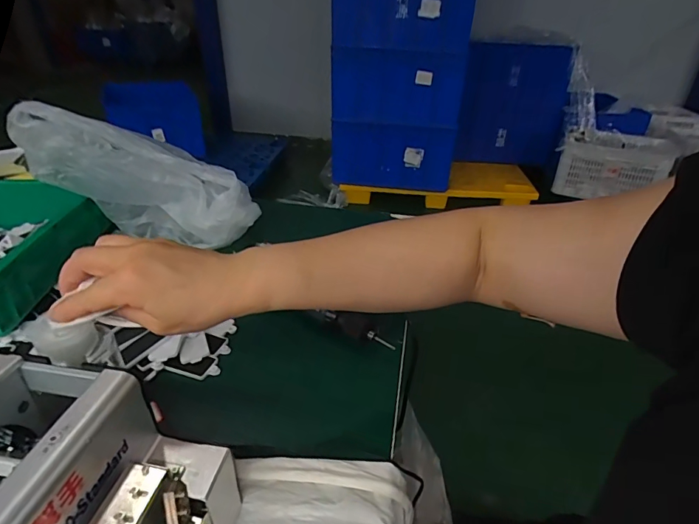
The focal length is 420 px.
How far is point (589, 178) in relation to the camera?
2.093m

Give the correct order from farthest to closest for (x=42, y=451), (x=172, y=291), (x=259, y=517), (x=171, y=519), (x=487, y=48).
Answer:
1. (x=487, y=48)
2. (x=259, y=517)
3. (x=172, y=291)
4. (x=171, y=519)
5. (x=42, y=451)

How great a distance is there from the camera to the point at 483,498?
3.663 feet

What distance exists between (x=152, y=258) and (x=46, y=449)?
12.9 centimetres

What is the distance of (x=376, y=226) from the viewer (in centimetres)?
37.2

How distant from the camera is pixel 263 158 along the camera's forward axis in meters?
2.472

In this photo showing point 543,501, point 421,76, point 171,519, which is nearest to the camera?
point 171,519

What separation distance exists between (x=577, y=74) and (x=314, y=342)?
2.580m

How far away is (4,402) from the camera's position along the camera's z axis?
0.288 m

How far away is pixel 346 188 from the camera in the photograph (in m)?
2.244

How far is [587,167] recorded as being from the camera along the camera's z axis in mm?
2093

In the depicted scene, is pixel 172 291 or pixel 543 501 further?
pixel 543 501

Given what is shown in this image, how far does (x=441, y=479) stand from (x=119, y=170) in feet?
2.587

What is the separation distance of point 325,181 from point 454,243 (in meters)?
1.983

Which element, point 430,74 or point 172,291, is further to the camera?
point 430,74

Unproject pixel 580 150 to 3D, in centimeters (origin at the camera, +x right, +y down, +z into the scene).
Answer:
(118.4, -57.0, 212.1)

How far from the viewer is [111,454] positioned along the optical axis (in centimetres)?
28.1

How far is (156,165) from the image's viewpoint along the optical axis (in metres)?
0.579

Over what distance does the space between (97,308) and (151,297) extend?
0.043m

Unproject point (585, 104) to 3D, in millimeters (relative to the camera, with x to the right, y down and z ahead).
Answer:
(1375, -917, 2406)

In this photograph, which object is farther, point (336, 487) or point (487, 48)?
point (487, 48)

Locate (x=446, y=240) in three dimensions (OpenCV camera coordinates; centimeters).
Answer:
(8.2, -1.8, 35.2)

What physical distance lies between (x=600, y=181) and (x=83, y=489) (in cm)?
237.3
